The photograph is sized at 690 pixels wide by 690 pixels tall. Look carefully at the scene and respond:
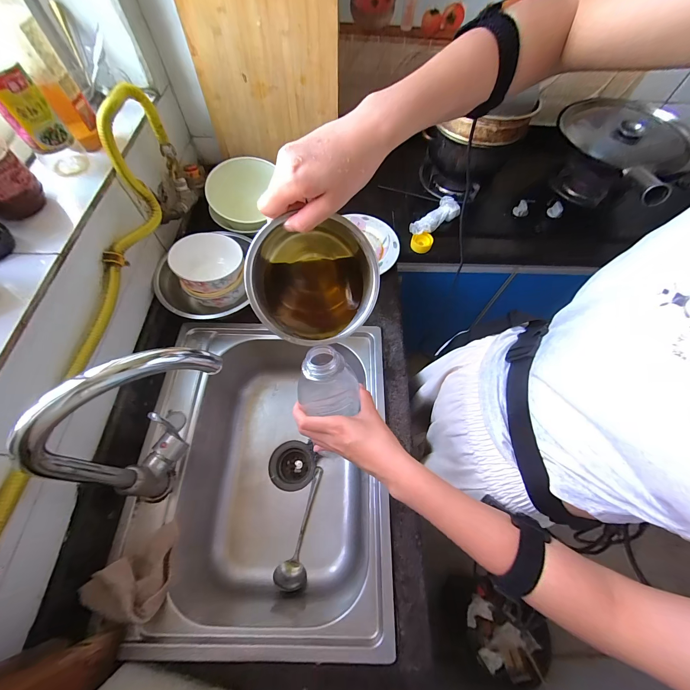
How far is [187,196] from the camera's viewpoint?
2.168 feet

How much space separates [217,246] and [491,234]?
2.321ft

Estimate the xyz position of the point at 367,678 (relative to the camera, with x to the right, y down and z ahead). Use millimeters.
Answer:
(31, 457, 407)

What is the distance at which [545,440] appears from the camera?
32.0cm

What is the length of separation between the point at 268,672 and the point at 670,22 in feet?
2.574

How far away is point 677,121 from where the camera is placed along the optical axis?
2.593 ft

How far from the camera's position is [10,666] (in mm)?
302

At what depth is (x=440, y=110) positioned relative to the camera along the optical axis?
256mm

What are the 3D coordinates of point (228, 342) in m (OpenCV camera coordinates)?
(-0.254, -0.005, 0.649)

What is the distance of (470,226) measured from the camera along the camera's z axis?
2.663ft

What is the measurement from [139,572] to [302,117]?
0.949m

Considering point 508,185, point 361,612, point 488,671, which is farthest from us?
point 508,185

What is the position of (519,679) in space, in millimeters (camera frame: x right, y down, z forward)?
(471, 903, 800)

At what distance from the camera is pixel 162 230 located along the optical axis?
66.8 cm

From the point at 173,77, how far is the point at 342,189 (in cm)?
72.8

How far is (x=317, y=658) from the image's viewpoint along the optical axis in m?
0.412

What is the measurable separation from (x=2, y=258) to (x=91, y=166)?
0.710 ft

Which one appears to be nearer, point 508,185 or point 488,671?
point 488,671

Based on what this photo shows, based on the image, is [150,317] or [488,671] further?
[488,671]

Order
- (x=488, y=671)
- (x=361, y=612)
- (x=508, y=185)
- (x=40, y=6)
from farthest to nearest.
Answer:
1. (x=508, y=185)
2. (x=488, y=671)
3. (x=40, y=6)
4. (x=361, y=612)

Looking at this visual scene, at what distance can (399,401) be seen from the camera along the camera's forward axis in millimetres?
585

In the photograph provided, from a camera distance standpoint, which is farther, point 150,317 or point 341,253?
point 150,317

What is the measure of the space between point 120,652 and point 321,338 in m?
0.531
